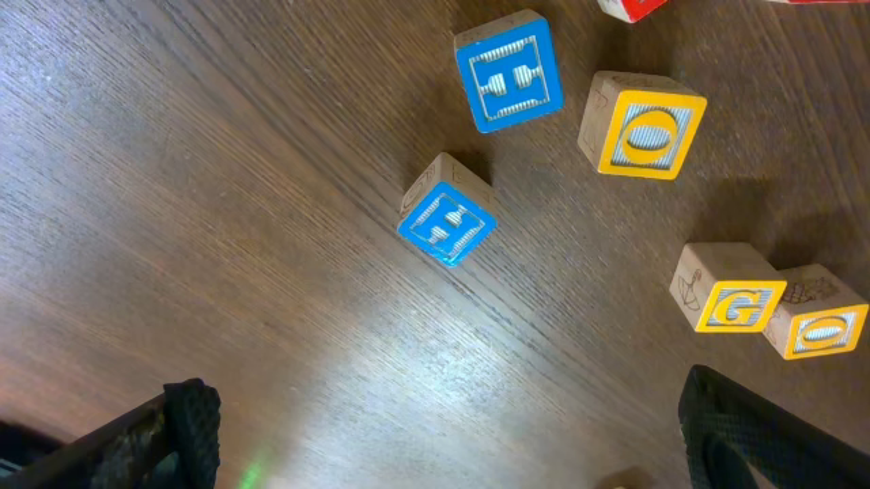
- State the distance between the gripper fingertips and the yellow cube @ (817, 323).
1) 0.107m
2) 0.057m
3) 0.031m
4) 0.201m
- 4) 0.201m
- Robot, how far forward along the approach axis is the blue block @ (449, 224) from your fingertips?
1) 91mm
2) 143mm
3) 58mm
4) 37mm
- 1) 91mm
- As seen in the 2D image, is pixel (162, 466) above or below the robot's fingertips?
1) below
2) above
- 1) below
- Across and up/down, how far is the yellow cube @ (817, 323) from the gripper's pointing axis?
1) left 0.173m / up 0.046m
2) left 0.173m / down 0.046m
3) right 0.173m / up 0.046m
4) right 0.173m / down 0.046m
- 4) right 0.173m / down 0.046m
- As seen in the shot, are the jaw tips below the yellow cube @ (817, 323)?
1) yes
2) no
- 1) yes
